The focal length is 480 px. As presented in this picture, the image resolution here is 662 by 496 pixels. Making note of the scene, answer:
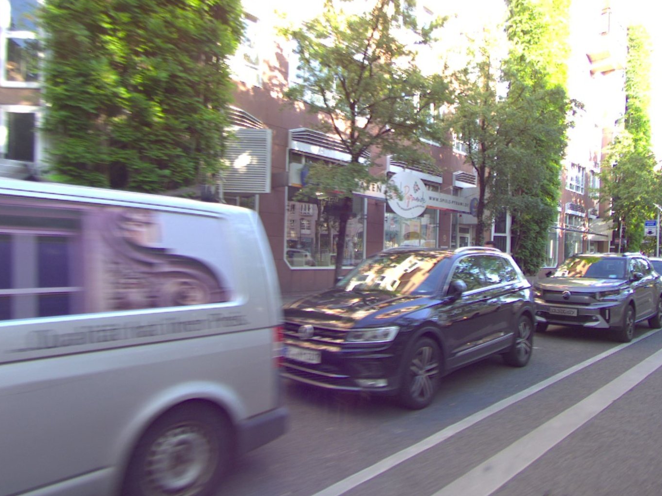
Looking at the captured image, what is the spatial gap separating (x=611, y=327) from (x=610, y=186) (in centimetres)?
2678

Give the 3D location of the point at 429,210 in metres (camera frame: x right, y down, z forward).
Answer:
(4.40, -1.62, 21.71)

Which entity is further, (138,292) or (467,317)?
(467,317)

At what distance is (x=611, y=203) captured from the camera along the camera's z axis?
37479 mm

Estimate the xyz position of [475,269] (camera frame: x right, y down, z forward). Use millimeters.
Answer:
(1855, 266, 6238)

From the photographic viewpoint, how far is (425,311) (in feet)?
15.8

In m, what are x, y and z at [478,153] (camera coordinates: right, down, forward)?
(4.84, -3.00, 16.01)

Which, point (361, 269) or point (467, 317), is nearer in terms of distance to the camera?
point (467, 317)

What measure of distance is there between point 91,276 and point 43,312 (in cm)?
30

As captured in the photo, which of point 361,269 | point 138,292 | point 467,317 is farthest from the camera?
point 361,269

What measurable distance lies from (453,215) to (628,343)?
13945 mm

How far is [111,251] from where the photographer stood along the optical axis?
2.55m

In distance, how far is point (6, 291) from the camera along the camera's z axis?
2.15 meters

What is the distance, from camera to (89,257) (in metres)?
2.46

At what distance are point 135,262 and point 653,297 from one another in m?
10.9

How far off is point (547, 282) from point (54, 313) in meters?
9.18

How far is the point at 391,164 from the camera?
18390 mm

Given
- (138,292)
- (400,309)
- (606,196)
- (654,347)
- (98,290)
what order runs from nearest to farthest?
(98,290), (138,292), (400,309), (654,347), (606,196)

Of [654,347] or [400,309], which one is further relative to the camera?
[654,347]

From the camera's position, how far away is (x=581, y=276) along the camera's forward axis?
937 cm

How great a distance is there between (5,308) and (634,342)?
376 inches

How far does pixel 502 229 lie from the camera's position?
2313 centimetres

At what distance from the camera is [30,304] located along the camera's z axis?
7.20 ft
